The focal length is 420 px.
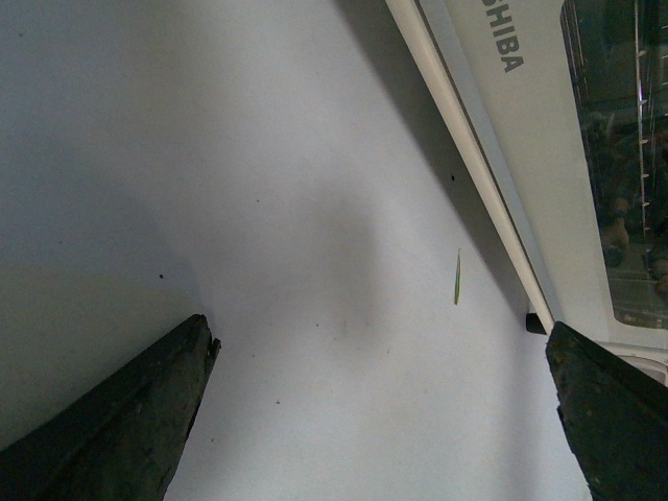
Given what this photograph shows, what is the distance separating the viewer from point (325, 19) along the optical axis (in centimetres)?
13.8

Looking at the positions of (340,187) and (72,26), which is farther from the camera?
(340,187)

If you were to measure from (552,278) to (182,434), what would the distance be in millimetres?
211

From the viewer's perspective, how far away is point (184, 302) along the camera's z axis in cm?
9.7

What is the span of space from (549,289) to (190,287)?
21.3cm

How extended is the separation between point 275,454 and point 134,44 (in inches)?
4.40

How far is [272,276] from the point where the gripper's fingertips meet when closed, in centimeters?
3.6

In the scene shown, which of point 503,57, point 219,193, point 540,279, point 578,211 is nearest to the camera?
point 219,193

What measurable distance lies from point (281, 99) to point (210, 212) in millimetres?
43

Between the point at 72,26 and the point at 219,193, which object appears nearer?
the point at 72,26

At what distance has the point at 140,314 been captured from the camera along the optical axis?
3.51 inches

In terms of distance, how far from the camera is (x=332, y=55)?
14.2cm

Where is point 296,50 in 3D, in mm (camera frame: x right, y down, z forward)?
(-11, -63, 128)

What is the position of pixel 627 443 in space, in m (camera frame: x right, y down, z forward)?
(0.053, 0.034, 0.075)

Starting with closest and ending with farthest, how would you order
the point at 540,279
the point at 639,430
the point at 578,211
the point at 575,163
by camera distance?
the point at 639,430 < the point at 575,163 < the point at 578,211 < the point at 540,279

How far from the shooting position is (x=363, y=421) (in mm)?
161

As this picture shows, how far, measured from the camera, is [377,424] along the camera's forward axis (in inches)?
6.64

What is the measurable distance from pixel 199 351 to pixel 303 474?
2.52 inches

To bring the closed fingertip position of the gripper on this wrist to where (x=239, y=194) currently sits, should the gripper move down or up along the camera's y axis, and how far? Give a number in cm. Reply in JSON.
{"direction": "up", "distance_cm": 3.8}

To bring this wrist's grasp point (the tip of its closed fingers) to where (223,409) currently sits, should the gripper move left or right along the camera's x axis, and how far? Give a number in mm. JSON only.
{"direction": "left", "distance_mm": 37}

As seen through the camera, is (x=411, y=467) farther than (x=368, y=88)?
Yes

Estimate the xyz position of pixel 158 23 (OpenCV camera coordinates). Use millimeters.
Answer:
(-39, -52, 92)

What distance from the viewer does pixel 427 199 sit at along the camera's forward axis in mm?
202

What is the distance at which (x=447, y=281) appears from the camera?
224 mm

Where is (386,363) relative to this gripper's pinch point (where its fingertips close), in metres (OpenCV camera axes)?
(0.013, 0.023, 0.073)

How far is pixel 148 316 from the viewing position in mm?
91
